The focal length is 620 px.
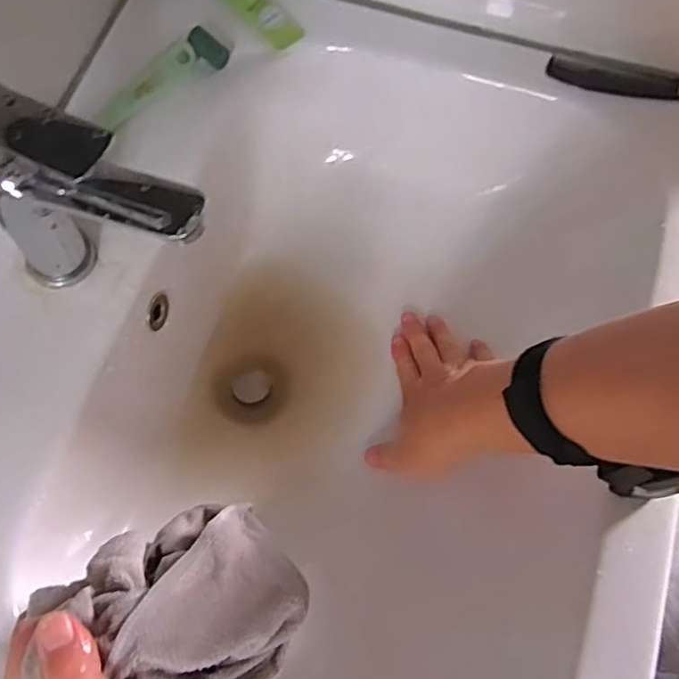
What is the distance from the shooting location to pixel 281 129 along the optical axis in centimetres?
56.1

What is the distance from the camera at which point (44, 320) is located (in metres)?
0.425

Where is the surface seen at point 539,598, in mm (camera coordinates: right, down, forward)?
(127, 167, 394)

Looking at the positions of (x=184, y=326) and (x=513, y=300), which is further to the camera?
(x=513, y=300)

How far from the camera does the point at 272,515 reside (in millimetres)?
492

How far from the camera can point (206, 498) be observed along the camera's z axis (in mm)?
500

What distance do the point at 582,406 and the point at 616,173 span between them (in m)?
0.259

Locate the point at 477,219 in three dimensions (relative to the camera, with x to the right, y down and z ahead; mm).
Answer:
(117, -101, 570)

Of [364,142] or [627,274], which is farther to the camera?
[364,142]

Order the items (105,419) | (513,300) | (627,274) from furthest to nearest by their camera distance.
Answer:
(513,300)
(627,274)
(105,419)

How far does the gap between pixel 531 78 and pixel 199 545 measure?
444mm

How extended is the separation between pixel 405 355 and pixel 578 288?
0.147 meters

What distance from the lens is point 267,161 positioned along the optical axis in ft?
1.859

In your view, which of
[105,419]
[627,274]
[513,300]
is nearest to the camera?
[105,419]

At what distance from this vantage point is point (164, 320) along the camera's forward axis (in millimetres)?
478

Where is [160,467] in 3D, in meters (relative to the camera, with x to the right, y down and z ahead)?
(-0.143, 0.102, 0.475)

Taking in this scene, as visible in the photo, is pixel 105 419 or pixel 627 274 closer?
pixel 105 419

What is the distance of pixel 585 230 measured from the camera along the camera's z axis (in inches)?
20.64

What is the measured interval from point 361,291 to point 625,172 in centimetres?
22.9

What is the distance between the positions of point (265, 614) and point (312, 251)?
37.4 centimetres

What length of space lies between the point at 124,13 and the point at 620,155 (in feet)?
1.347

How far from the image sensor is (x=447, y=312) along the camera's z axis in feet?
1.910

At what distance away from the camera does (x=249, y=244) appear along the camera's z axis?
57.6cm
